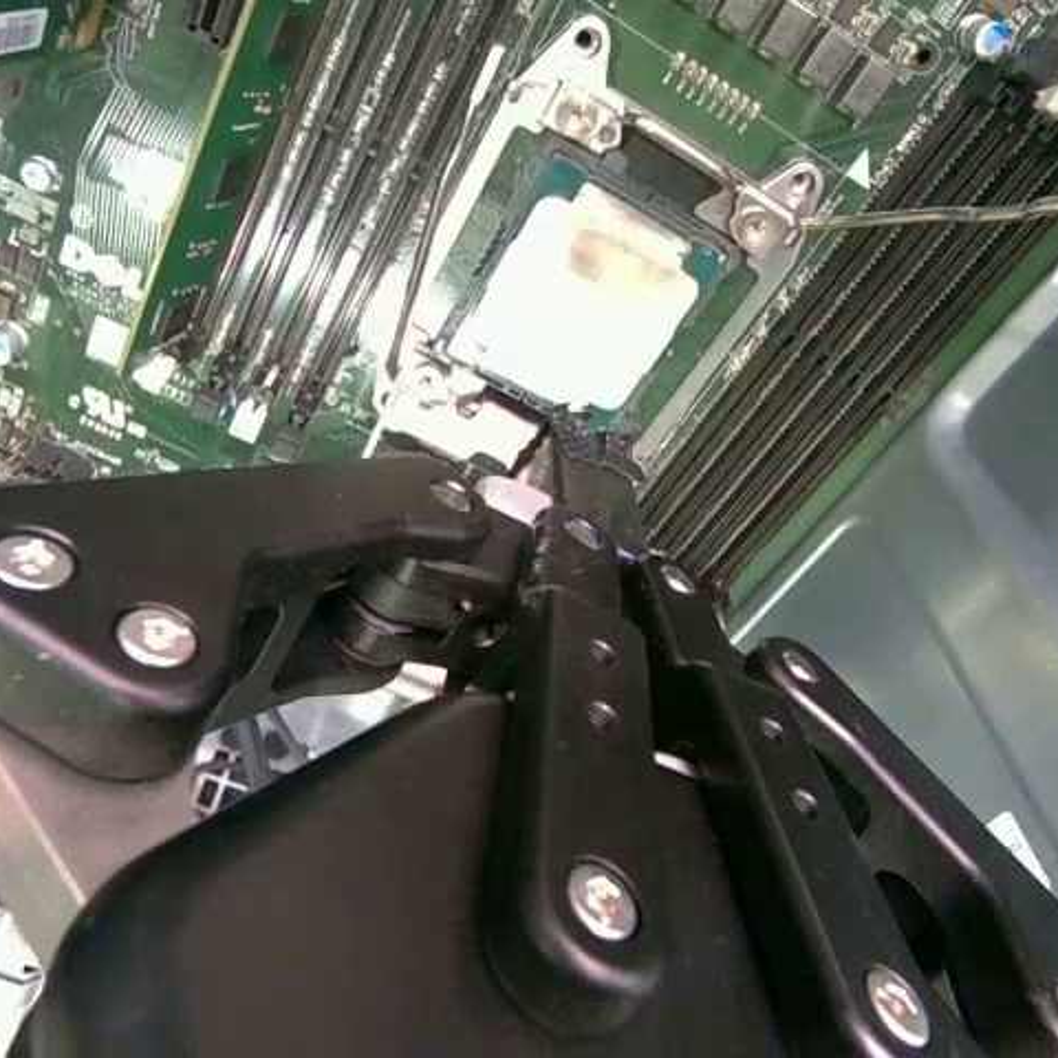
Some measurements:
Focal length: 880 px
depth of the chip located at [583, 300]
About 200 millimetres
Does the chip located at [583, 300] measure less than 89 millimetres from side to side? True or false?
True
